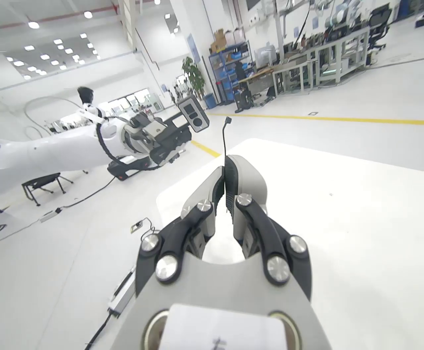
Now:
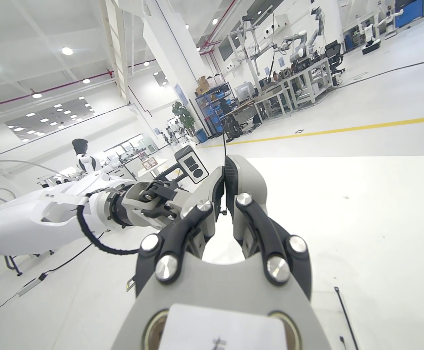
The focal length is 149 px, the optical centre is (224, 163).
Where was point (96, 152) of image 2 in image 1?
[100, 102]
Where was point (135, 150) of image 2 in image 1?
[140, 105]
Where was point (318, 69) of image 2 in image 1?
[355, 40]
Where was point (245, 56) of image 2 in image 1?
[274, 10]
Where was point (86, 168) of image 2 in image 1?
[92, 118]
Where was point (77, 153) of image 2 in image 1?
[82, 102]
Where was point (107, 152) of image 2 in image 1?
[111, 103]
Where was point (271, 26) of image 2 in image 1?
out of view
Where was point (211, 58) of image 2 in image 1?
[234, 4]
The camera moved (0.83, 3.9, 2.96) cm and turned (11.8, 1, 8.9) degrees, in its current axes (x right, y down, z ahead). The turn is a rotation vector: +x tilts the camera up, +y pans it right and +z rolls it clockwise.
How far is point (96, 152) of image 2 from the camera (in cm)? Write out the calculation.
In image 1: (100, 102)
Lens distortion: small
Without the rotation = (100, 102) rotated by (-11.8, -1, -8.9) degrees = (96, 154)
Shift in y = 154 - 152 = 2 px, too small to triangulate
Estimated depth: about 574.3 cm
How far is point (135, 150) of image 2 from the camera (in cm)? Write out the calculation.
In image 1: (140, 105)
Lens distortion: small
Without the rotation = (140, 105) rotated by (-11.8, -1, -8.9) degrees = (135, 151)
Shift in y = 151 - 150 = 1 px, too small to triangulate
Estimated depth: about 606.5 cm
